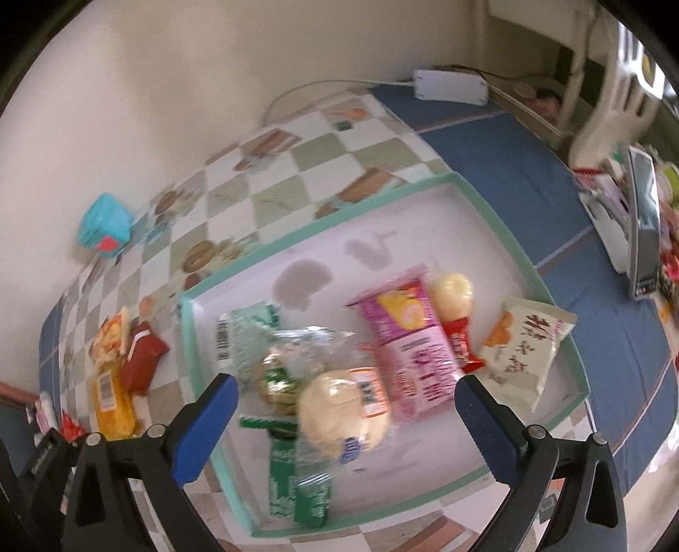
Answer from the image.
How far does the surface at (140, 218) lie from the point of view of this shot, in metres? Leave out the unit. 0.343
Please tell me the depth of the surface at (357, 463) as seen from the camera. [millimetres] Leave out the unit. 169
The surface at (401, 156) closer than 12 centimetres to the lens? Nope.
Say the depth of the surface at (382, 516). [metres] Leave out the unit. 0.130
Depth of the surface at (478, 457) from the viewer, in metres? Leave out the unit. 0.153
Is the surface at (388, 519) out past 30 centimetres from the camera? Nope.
